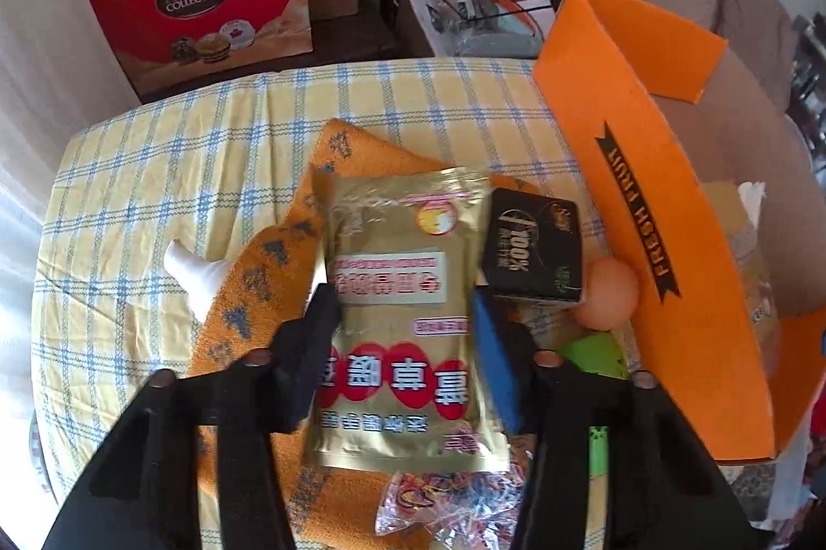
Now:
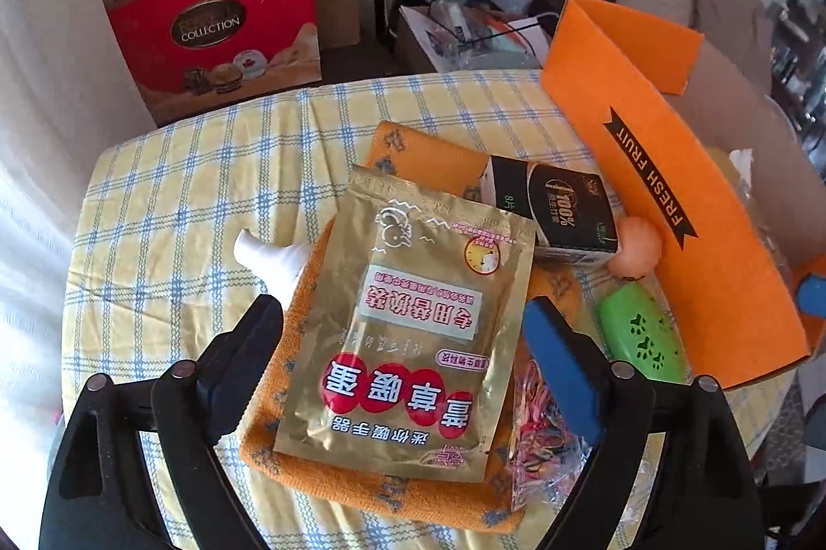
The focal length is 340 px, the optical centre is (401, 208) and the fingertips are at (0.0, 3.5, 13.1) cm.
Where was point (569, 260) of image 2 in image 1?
[522, 302]
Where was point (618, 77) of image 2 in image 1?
[616, 84]
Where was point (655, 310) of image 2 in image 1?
[619, 369]
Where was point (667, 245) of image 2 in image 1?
[645, 293]
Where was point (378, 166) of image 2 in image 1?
[321, 172]
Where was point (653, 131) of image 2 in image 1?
[646, 156]
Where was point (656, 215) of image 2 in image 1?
[639, 257]
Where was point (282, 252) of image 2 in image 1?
[205, 268]
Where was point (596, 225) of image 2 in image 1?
[558, 270]
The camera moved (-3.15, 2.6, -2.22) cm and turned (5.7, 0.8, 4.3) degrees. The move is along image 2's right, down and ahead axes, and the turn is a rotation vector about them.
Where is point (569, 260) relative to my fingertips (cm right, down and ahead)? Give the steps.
Same point in image 1: (522, 302)
Lens distortion: large, but it has little effect on this depth
Without the rotation = (522, 302) rotated by (-5.7, -0.8, -4.3) degrees = (529, 329)
Disparity in y = 329 - 260 = 69 px
Pixels from centre = 329 - 208 = 121 px
Depth = (focal length * move down - pixels from centre * move ahead) / disparity = (340 * 2.6 - 121 * (-2.22)) / 69 = (884 - (-268.62)) / 69 = 1152.62 / 69 = 16.7 cm
Right of the camera ~ 9.1 cm
Down from the camera ~ 2.9 cm
From the fingertips = (right, down, depth) - fingertips = (9.1, 2.9, 16.7) - (0.0, 3.5, 13.1) = (9.1, -0.6, 3.6) cm
Would the fingertips close on that exact spot? no
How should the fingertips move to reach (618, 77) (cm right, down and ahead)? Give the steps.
Same point in image 1: (616, 84)
Lens distortion: too large to triangulate
Estimated depth ~ 16.6 cm
Right of the camera ~ 13.2 cm
Down from the camera ~ -8.0 cm
From the fingertips = (right, down, depth) - fingertips = (13.2, -8.0, 16.6) - (0.0, 3.5, 13.1) = (13.2, -11.5, 3.5) cm
Would the fingertips close on that exact spot? no
